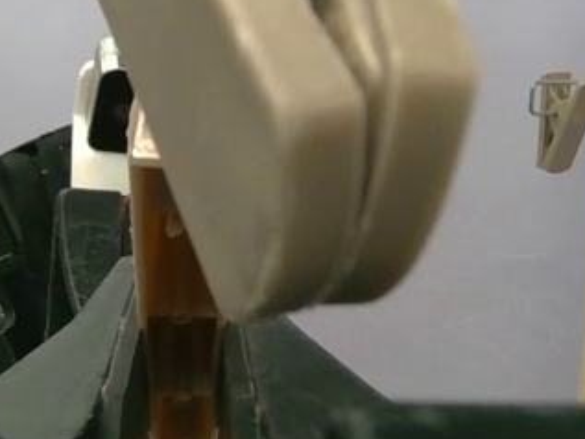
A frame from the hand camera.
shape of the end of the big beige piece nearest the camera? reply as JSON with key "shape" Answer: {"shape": "blunt with rounded corners"}
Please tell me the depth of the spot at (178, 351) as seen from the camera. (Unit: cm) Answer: 10.7
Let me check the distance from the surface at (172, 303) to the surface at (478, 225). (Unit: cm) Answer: 69.2
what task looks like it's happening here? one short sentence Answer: The gripper seems to be handling beige clothespin-style clips.
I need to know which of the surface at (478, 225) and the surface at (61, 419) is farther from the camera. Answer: surface at (478, 225)
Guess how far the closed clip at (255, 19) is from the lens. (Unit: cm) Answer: 5.6
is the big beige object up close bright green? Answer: no, it's beige
